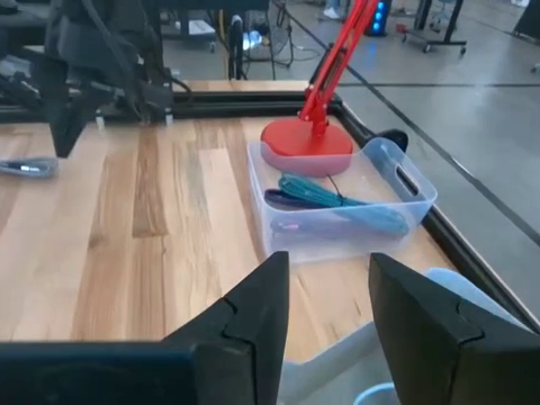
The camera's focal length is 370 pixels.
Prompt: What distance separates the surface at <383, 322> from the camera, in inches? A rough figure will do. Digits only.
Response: 4

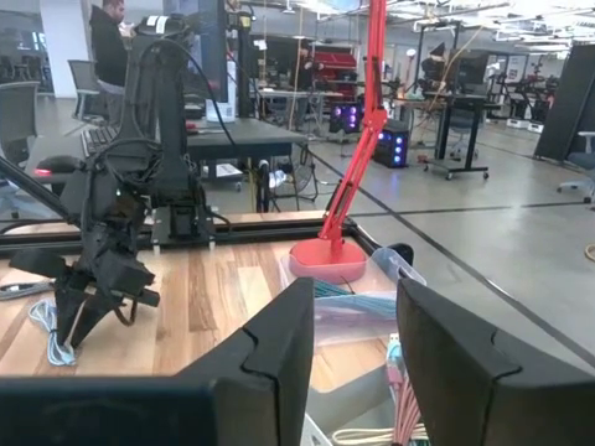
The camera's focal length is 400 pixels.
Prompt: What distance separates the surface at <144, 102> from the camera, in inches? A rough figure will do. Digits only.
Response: 23

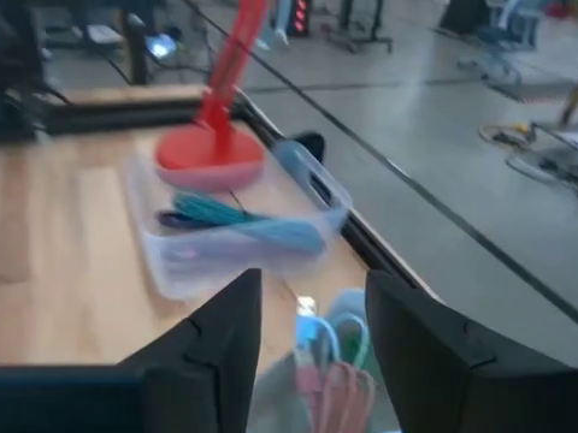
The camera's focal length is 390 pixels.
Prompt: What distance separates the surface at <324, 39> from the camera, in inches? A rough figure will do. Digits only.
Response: 190

